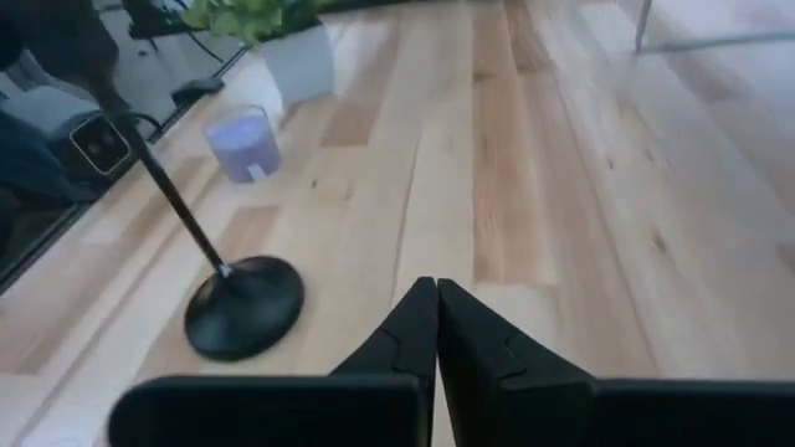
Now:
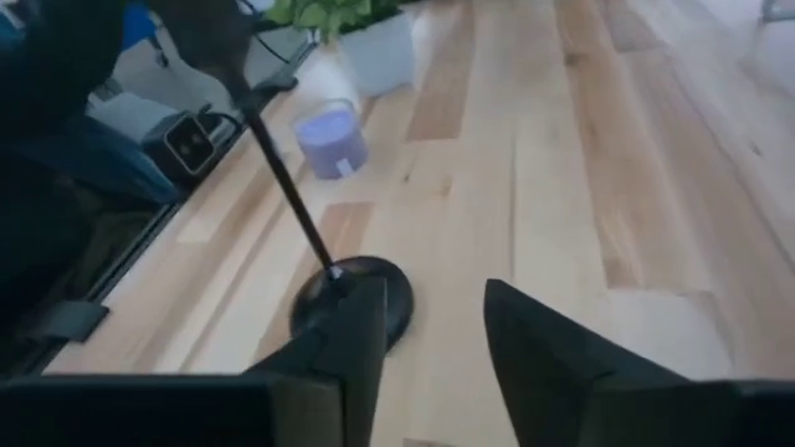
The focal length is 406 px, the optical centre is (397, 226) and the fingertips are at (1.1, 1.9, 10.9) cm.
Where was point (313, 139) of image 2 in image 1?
[226, 144]
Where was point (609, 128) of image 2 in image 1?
[499, 142]
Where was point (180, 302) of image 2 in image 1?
[78, 302]
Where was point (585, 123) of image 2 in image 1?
[480, 137]
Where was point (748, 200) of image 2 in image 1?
[597, 208]
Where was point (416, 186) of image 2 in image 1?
[323, 191]
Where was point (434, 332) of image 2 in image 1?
[320, 327]
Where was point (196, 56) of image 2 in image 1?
[61, 68]
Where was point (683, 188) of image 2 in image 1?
[549, 196]
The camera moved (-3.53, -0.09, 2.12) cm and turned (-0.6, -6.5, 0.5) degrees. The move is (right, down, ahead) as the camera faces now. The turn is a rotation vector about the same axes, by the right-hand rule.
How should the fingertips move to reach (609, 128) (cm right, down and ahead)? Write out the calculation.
Same point in image 1: (499, 142)
Lens distortion: small
Without the rotation = (499, 142) rotated by (0.6, 6.5, -0.5) degrees = (549, 133)
Shift in x = 549 - 609 = -60 px
Pixels from centre = 549 - 397 = 152 px
Depth = (focal length · move right - pixels from centre · move ahead) / shift = (406 · (-3.53) - 152 · 2.12) / (-60) = (-1433.18 - 322.24) / (-60) = -1755.42 / (-60) = 29.3 cm
Right of the camera ≈ 15.5 cm
Down from the camera ≈ -7.1 cm
From the fingertips = (right, down, depth) - fingertips = (15.5, -7.1, 29.3) - (1.1, 1.9, 10.9) = (14.4, -9.0, 18.4) cm
Is that point where the fingertips would close? no
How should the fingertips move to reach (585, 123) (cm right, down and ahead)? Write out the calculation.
Same point in image 1: (480, 137)
Lens distortion: small
Without the rotation = (480, 137) rotated by (0.6, 6.5, -0.5) degrees = (529, 129)
Shift in x = 529 - 585 = -56 px
Pixels from centre = 529 - 397 = 132 px
Depth = (focal length · move right - pixels from centre · move ahead) / shift = (406 · (-3.53) - 132 · 2.12) / (-56) = (-1433.18 - 279.84) / (-56) = -1713.02 / (-56) = 30.6 cm
Right of the camera ≈ 14.3 cm
Down from the camera ≈ -7.8 cm
From the fingertips = (right, down, depth) - fingertips = (14.3, -7.8, 30.6) - (1.1, 1.9, 10.9) = (13.2, -9.7, 19.7) cm
Is that point where the fingertips would close? no
